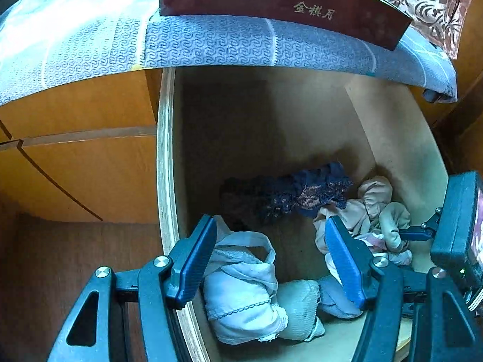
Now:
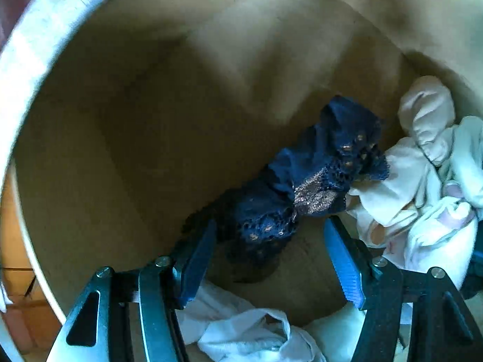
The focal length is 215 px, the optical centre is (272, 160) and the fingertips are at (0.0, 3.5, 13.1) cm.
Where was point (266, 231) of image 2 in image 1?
[282, 201]
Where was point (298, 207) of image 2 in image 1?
[300, 198]
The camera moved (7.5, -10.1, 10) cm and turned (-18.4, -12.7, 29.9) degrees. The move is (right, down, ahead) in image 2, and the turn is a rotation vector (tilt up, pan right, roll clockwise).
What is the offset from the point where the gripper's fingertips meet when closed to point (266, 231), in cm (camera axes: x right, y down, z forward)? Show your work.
In image 1: (282, 201)
Lens distortion: small
Without the rotation = (282, 201) rotated by (18.4, 12.7, -29.9) degrees = (331, 111)
Disparity in y = 111 − 231 = -120 px
Pixels from centre = 111 − 160 = -49 px
Depth = (focal length × move down − pixels from centre × move ahead) / disparity = (215 × (-10.1) − (-49) × 10) / (-120) = (-2171.5 − (-490)) / (-120) = -1681.5 / (-120) = 14.0 cm
Right of the camera ≈ -0.4 cm
Down from the camera ≈ 4.8 cm
From the fingertips = (right, down, depth) − fingertips = (-0.4, 4.8, 14.0) − (0.0, 3.5, 13.1) = (-0.4, 1.3, 0.9) cm
Between the fingers? maybe
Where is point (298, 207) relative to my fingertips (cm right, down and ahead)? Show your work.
In image 1: (300, 198)
Lens distortion: small
Without the rotation = (300, 198) rotated by (18.4, 12.7, -29.9) degrees = (348, 98)
Disparity in y = 98 − 207 = -109 px
Pixels from centre = 98 − 160 = -62 px
Depth = (focal length × move down − pixels from centre × move ahead) / disparity = (215 × (-10.1) − (-62) × 10) / (-109) = (-2171.5 − (-620)) / (-109) = -1551.5 / (-109) = 14.2 cm
Right of the camera = (x − centre x) × depth / focal length = (298 − 272) × 14.2 / 215 = 1.7 cm
Down from the camera = (y − centre y) × depth / focal length = (207 − 160) × 14.2 / 215 = 3.1 cm
From the fingertips = (right, down, depth) − fingertips = (1.7, 3.1, 14.2) − (0.0, 3.5, 13.1) = (1.7, -0.4, 1.1) cm
Between the fingers? maybe
